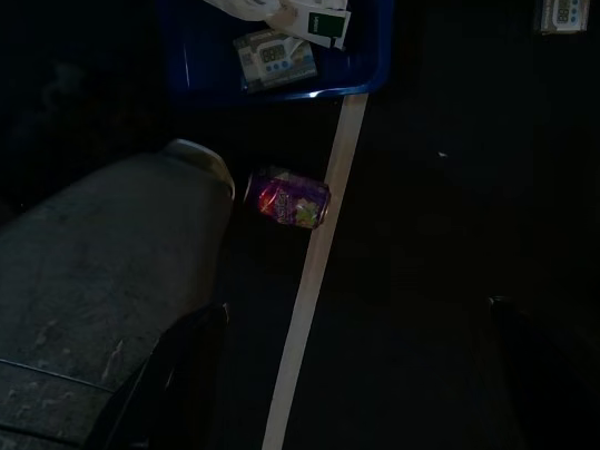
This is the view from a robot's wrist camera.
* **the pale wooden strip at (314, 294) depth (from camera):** 25.1 in
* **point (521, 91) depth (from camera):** 23.1 in
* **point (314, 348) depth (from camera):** 25.9 in
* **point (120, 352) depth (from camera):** 4.2 in
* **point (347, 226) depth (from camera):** 24.3 in
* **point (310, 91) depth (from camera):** 19.9 in
